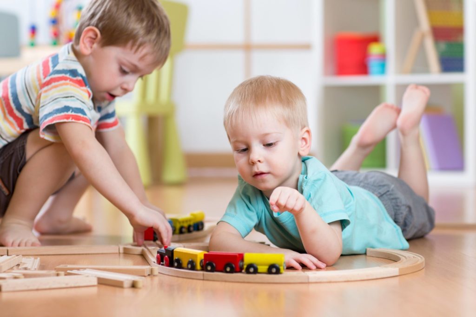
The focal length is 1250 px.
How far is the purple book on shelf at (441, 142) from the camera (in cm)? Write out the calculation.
Edge pixels: (434, 113), (448, 171)
Physical size ≈ 22.2 cm
Apparent size = √((448 − 434)² + (171 − 113)²) = 60 px
Distance = focal length × physical size ÷ apparent size = 1250 × 22.2 ÷ 60 = 462.5 cm
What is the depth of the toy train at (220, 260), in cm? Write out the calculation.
Edge pixels: (155, 256), (285, 265)
Physical size ≈ 21.4 cm
Apparent size = √((285 − 155)² + (265 − 256)²) = 130 px
Distance = focal length × physical size ÷ apparent size = 1250 × 21.4 ÷ 130 = 205.8 cm
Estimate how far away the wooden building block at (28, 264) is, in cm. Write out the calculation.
Edge pixels: (19, 263), (40, 264)
Physical size ≈ 3.5 cm
Apparent size = √((40 − 19)² + (264 − 263)²) = 21 px
Distance = focal length × physical size ÷ apparent size = 1250 × 3.5 ÷ 21 = 208.3 cm
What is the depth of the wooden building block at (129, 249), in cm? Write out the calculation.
Edge pixels: (118, 248), (143, 250)
Physical size ≈ 4.8 cm
Apparent size = √((143 − 118)² + (250 − 248)²) = 25 px
Distance = focal length × physical size ÷ apparent size = 1250 × 4.8 ÷ 25 = 240.0 cm
